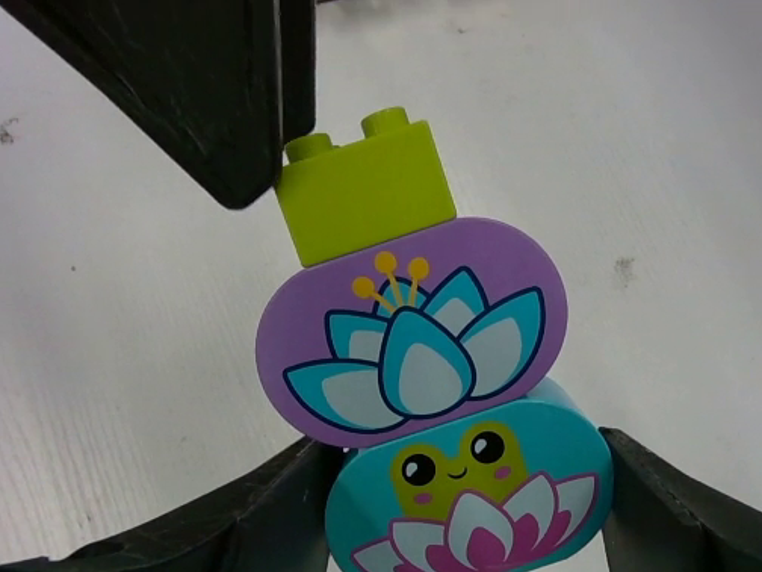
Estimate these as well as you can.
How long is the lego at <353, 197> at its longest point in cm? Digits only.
3.0

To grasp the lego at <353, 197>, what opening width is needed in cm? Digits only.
1.8

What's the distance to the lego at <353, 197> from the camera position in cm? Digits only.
10.9

